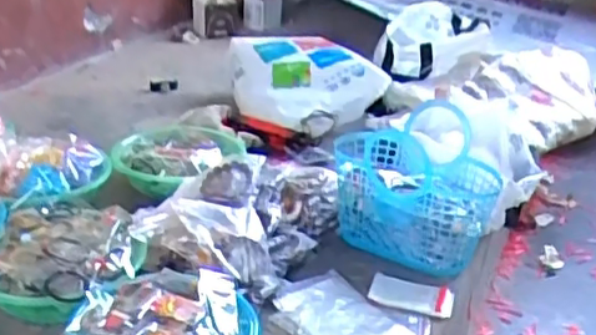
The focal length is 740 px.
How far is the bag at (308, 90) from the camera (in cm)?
173.9
